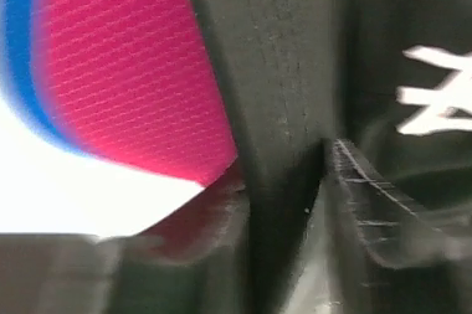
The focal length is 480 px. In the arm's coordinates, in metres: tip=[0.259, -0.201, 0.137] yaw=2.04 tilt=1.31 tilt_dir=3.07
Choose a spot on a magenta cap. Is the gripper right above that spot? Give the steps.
Magenta cap: at (134, 14)
Going straight down, the gripper lands at: (20, 142)
Gap right in the image ~ -0.002 m
Gap up in the image ~ 0.048 m
Image right, in the arm's axes = (cos(yaw), sin(yaw)) = (cos(2.04), sin(2.04)) = (-0.452, 0.892)
Image up, in the arm's axes = (-sin(yaw), cos(yaw)) = (-0.892, -0.452)
Move = gap right * image right + gap up * image up = -0.002 * (-0.452, 0.892) + 0.048 * (-0.892, -0.452) = (-0.042, -0.023) m
New position = tip + move = (0.259, -0.201) + (-0.042, -0.023) = (0.217, -0.224) m
Length of the move = sqrt((-0.042)**2 + (-0.023)**2) = 0.048 m
Lined up (within 0.02 m)? 0.048 >= 0.02, so no
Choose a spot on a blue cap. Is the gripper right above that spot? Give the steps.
Blue cap: at (19, 27)
Going straight down, the gripper lands at: (20, 142)
Gap right in the image ~ -0.008 m
Gap up in the image ~ 0.049 m
Image right, in the arm's axes = (cos(yaw), sin(yaw)) = (cos(2.04), sin(2.04)) = (-0.452, 0.892)
Image up, in the arm's axes = (-sin(yaw), cos(yaw)) = (-0.892, -0.452)
Move = gap right * image right + gap up * image up = -0.008 * (-0.452, 0.892) + 0.049 * (-0.892, -0.452) = (-0.040, -0.029) m
New position = tip + move = (0.259, -0.201) + (-0.040, -0.029) = (0.219, -0.230) m
Length of the move = sqrt((-0.040)**2 + (-0.029)**2) = 0.049 m
Lined up (within 0.02 m)? 0.049 >= 0.02, so no
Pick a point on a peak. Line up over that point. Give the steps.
Peak: at (271, 102)
Going straight down, the gripper lands at: (20, 142)
Gap right in the image ~ -0.025 m (measured parallel to the ground, though from here the point appears right of the landing spot)
Gap up in the image ~ 0.012 m
Image right, in the arm's axes = (cos(yaw), sin(yaw)) = (cos(2.04), sin(2.04)) = (-0.452, 0.892)
Image up, in the arm's axes = (-sin(yaw), cos(yaw)) = (-0.892, -0.452)
Move = gap right * image right + gap up * image up = -0.025 * (-0.452, 0.892) + 0.012 * (-0.892, -0.452) = (0.001, -0.028) m
New position = tip + move = (0.259, -0.201) + (0.001, -0.028) = (0.260, -0.229) m
Length of the move = sqrt(0.001**2 + (-0.028)**2) = 0.028 m
Already lined up (within 0.02 m)? 0.028 >= 0.02, so no
